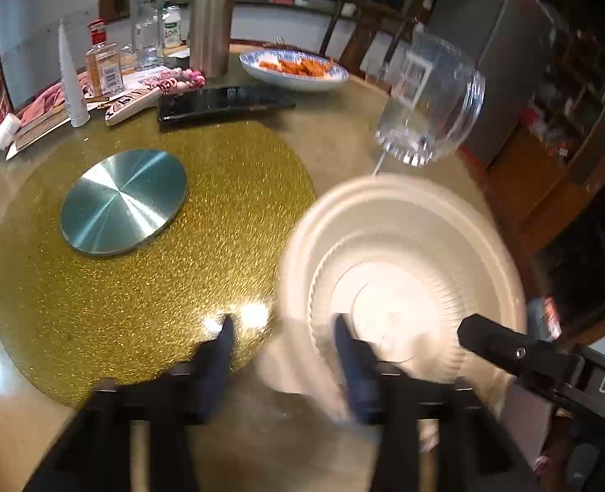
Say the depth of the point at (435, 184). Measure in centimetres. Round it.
32cm
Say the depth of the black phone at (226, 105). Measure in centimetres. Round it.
25cm
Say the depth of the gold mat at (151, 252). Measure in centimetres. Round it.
15cm
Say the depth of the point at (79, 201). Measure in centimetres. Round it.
15cm
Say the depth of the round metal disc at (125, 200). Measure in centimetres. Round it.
16cm
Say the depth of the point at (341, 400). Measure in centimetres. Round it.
8cm
